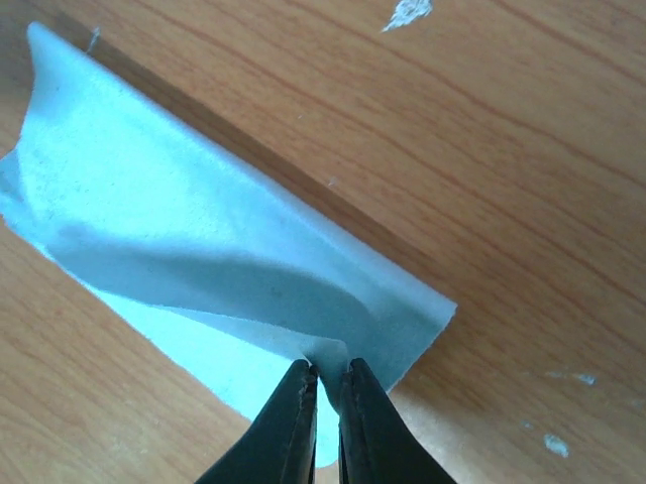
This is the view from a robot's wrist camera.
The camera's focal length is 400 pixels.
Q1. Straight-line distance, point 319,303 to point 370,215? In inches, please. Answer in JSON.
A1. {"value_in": 1.0}

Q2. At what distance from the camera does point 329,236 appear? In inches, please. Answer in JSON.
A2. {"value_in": 3.9}

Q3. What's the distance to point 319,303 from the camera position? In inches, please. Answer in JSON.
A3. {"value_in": 4.1}

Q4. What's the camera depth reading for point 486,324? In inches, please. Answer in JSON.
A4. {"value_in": 3.7}

